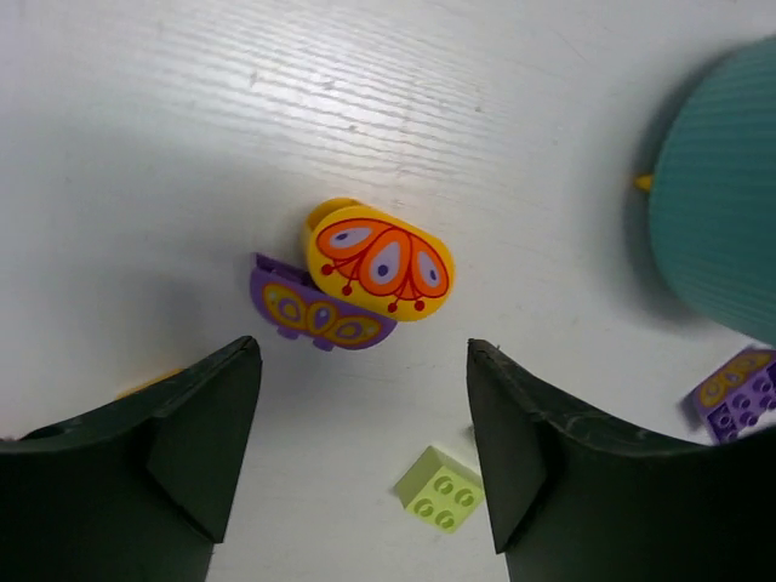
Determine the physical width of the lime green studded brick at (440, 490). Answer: 4.0 cm.
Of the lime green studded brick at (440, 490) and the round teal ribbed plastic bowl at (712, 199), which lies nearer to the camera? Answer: The round teal ribbed plastic bowl.
